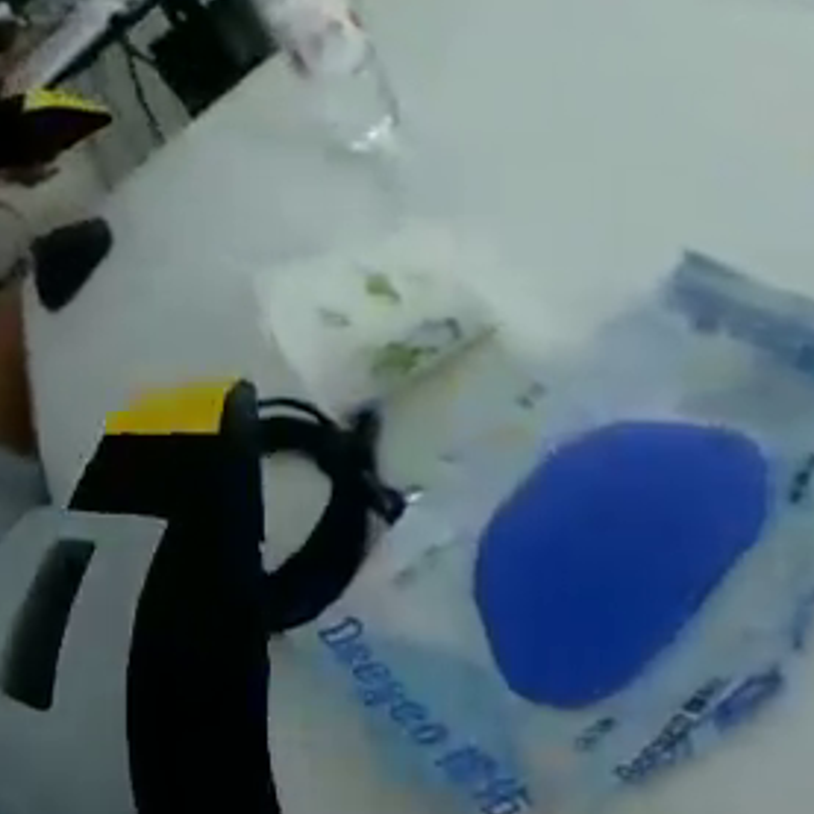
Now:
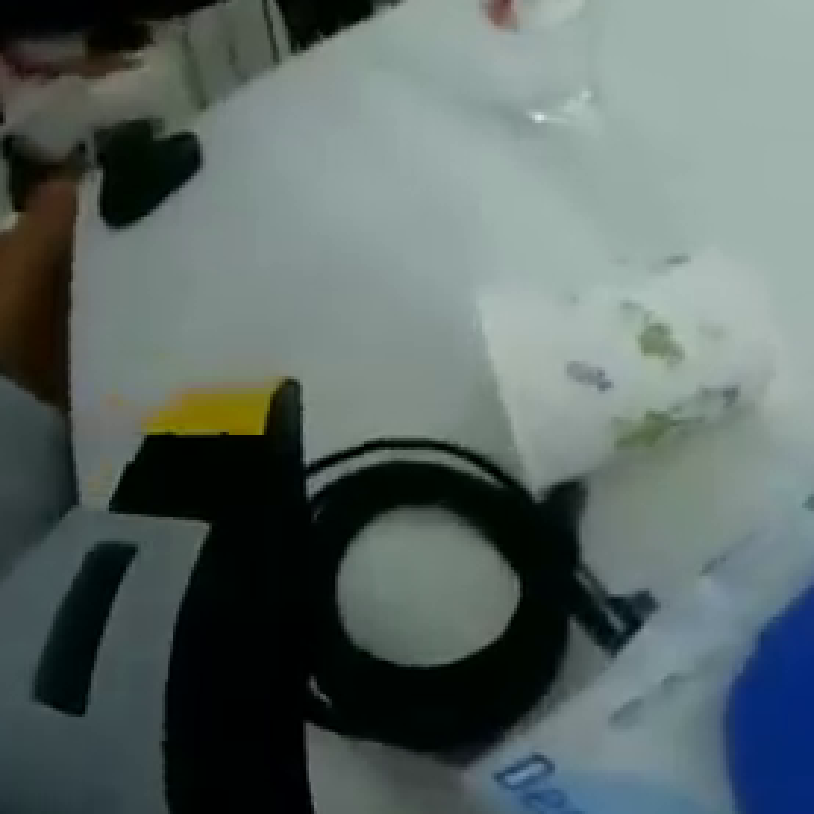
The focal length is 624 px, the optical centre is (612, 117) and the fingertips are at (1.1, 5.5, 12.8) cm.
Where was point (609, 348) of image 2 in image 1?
[349, 298]
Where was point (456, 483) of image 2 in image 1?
[297, 428]
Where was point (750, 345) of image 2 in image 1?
[455, 284]
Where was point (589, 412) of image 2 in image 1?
[339, 344]
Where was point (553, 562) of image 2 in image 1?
[349, 467]
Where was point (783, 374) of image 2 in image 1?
[507, 308]
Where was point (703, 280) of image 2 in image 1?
[414, 241]
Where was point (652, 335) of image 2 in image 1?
[374, 283]
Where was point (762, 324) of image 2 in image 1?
[486, 271]
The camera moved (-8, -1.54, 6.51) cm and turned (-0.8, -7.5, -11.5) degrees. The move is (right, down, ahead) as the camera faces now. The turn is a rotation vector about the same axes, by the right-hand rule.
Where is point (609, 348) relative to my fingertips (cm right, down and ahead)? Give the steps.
Same point in image 1: (349, 298)
Lens distortion: too large to triangulate
Depth by eye: about 15.6 cm
Right of the camera: about -0.1 cm
Down from the camera: about 6.1 cm
From the fingertips = (right, down, depth) - fingertips = (-0.1, 6.1, 15.6) - (1.1, 5.5, 12.8) = (-1.2, 0.6, 2.8) cm
Would closing now pinch that exact spot? no
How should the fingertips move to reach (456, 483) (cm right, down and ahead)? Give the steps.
Same point in image 1: (297, 428)
Lens distortion: significant, but it mostly cancels in the depth
With the camera's turn undone = (297, 428) rotated by (0.8, 7.5, 11.5) degrees = (345, 343)
Parallax in y = 343 - 483 = -140 px
Pixels from centre = 343 - 117 = 226 px
Depth = (focal length * move down - pixels from centre * move ahead) / parallax = (624 * (-1.54) - 226 * 6.51) / (-140) = (-960.96 - 1471.26) / (-140) = -2432.22 / (-140) = 17.4 cm
Right of the camera: about -5.1 cm
Down from the camera: about 12.0 cm
From the fingertips = (right, down, depth) - fingertips = (-5.1, 12.0, 17.4) - (1.1, 5.5, 12.8) = (-6.2, 6.5, 4.6) cm
Would closing now pinch that exact spot? no
